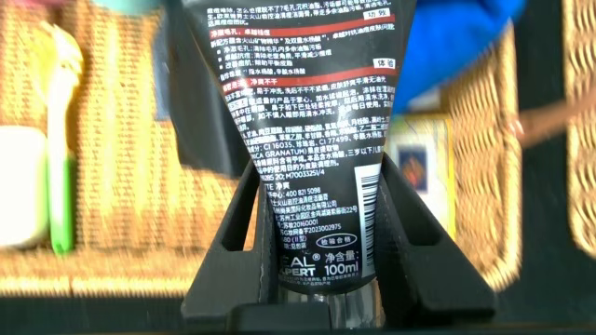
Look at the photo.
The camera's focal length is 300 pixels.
**Question:** the depth at the point at (57,45)?
**Answer:** About 9.4 inches.

**Question:** Between the point at (300,270) and the point at (73,99), how far is it?
**Answer:** About 9.9 inches.

**Question:** Length of the straight line joining the point at (341,287) and the point at (110,167)?
**Answer:** About 8.8 inches.

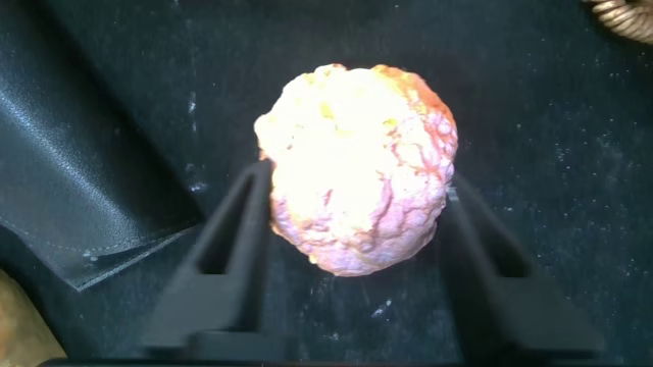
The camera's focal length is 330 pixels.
**Question:** the depth at the point at (254,81)?
**Answer:** About 5.6 inches.

**Question:** Between the point at (629,218) and the point at (374,198), how far is it?
**Answer:** About 5.0 inches.

**Question:** Length of the straight line joining the point at (390,217) and the point at (64,74)?
**Answer:** About 5.4 inches.

